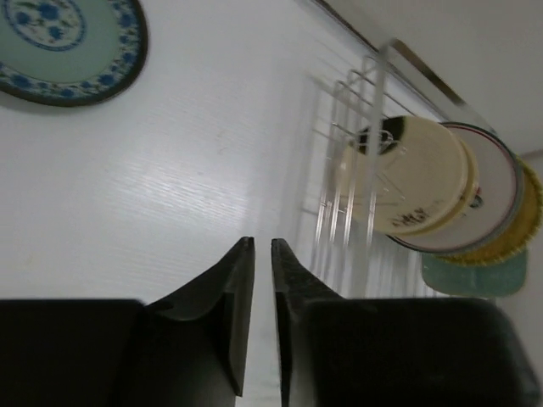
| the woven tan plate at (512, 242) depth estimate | 426 millimetres. |
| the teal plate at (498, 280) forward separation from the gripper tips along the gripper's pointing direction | 119 millimetres. |
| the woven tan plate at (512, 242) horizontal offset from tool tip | Right by 315 millimetres. |
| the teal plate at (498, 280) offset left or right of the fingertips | Right by 306 millimetres. |
